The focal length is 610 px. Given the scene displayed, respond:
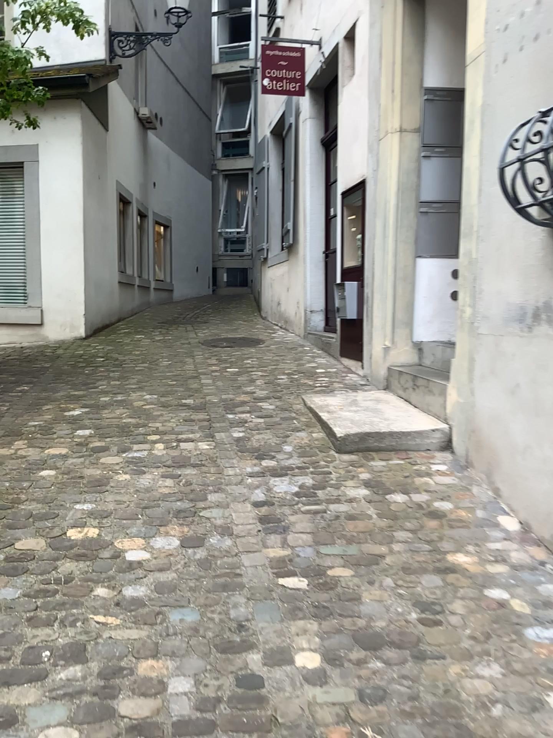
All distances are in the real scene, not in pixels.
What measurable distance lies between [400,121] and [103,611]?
382 centimetres

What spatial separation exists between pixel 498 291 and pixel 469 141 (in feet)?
2.67

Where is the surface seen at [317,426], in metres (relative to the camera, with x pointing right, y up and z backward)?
(0.26, -0.41, -3.81)

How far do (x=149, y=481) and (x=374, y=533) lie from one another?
43.8 inches

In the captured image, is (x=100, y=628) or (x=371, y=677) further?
(x=100, y=628)

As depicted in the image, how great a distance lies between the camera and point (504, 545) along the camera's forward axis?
8.34 ft

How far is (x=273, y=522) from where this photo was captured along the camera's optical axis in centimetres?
266

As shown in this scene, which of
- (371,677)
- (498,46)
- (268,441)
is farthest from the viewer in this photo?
(268,441)

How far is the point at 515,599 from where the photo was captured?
86.3 inches

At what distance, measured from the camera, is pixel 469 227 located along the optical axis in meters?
3.15

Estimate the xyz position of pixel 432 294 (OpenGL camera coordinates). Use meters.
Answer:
(1.18, 0.50, -4.63)

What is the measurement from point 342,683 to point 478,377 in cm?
180

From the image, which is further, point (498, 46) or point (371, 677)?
point (498, 46)

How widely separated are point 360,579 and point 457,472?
1.11 metres

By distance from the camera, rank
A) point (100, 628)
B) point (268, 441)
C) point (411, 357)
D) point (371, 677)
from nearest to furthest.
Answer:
point (371, 677) < point (100, 628) < point (268, 441) < point (411, 357)

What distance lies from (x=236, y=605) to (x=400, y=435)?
1.68 m

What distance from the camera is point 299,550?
2.45 metres

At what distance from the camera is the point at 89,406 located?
418 cm

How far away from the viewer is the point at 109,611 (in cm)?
204

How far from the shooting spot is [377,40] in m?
4.41

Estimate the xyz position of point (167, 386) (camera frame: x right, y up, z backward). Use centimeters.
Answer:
(-84, -20, -474)

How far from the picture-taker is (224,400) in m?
4.35

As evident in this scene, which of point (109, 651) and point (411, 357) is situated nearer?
point (109, 651)
